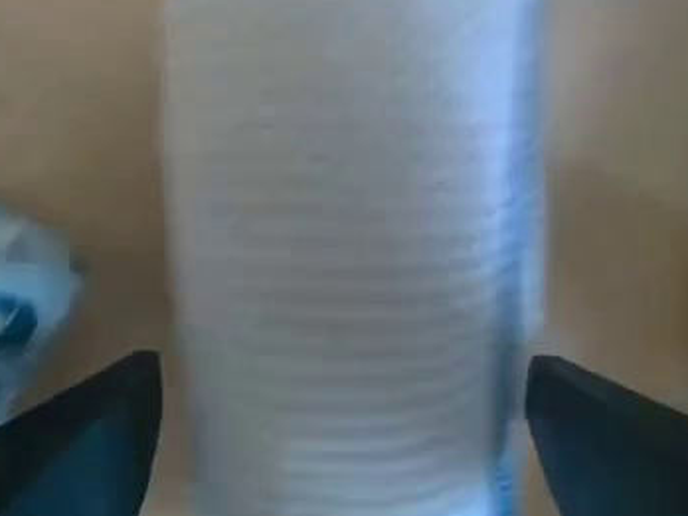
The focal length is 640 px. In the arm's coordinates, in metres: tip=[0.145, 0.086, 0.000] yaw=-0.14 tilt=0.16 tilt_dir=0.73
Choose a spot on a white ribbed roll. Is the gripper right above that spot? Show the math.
White ribbed roll: pixel (348, 269)
Spot straight below the gripper: (350, 377)
Error right in the picture ≈ -0.003 m
Error up in the picture ≈ 0.023 m
Picture right, in the arm's axes = (cos(yaw), sin(yaw)) = (cos(-0.14), sin(-0.14)) = (0.990, -0.140)
Picture up, in the arm's axes = (-sin(yaw), cos(yaw)) = (0.140, 0.990)
Move = error right × picture right + error up × picture up = -0.003 × (0.990, -0.140) + 0.023 × (0.140, 0.990) = (0.000, 0.023) m
Goal = tip + move = (0.145, 0.086) + (0.000, 0.023) = (0.145, 0.109) m
Distance to move = √(0.000² + 0.023²) = 0.023 m
Lined up (within 0.02 m)? 0.023 ≥ 0.02, so no
